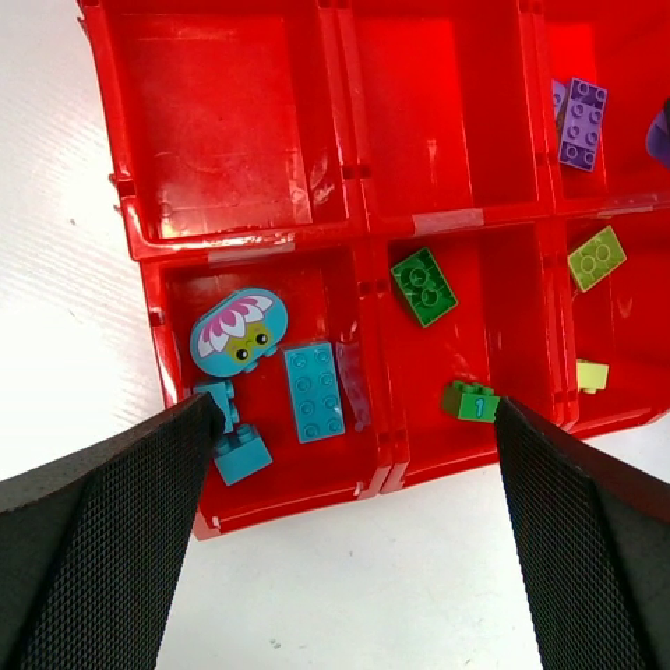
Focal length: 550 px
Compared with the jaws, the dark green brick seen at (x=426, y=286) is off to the right.
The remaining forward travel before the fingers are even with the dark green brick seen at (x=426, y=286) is 19cm.
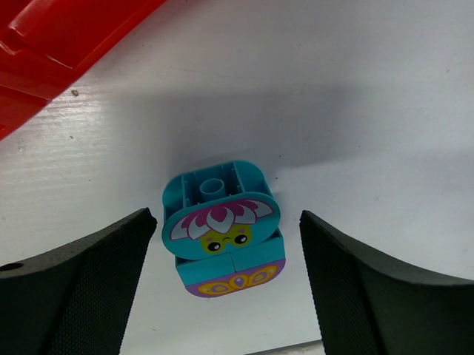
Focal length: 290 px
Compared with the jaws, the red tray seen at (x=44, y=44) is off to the left.
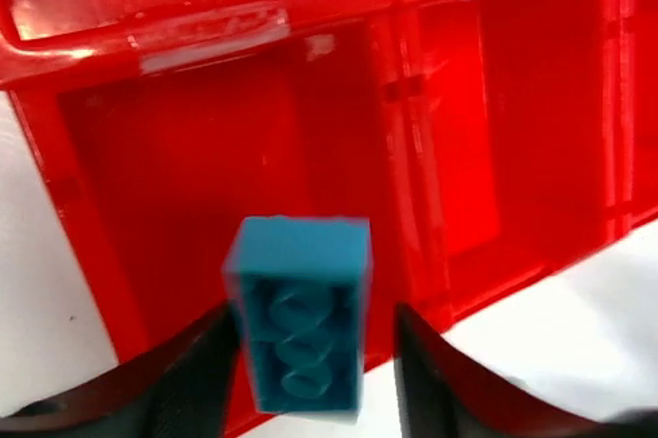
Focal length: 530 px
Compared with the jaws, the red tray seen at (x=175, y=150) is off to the left.
